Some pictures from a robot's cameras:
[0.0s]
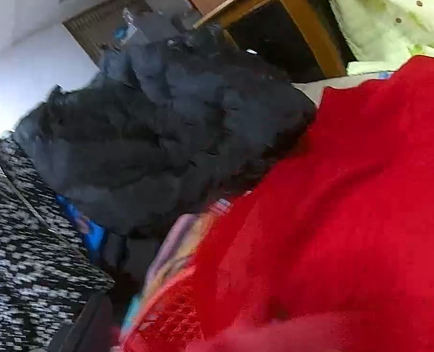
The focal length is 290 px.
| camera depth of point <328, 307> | 32.9cm |
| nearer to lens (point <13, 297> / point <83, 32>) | Point <13, 297> |
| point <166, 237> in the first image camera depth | 49.5cm |
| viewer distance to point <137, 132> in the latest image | 63.0cm |
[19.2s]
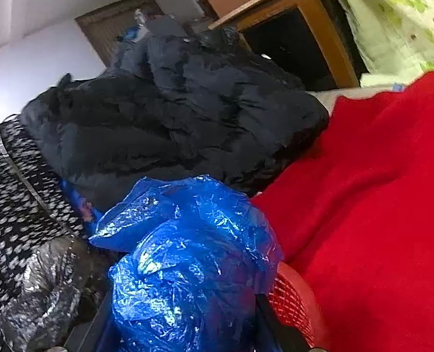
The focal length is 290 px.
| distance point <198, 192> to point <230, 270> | 4.9cm |
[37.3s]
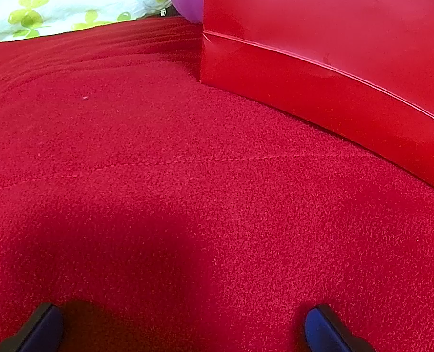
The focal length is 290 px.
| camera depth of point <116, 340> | 9.0cm |
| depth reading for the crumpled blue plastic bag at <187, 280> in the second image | 9.3cm |
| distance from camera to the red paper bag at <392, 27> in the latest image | 12.0cm |
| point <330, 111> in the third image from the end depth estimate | 66.7cm |
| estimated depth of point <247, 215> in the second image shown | 12.8cm |
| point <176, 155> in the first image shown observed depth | 59.1cm |
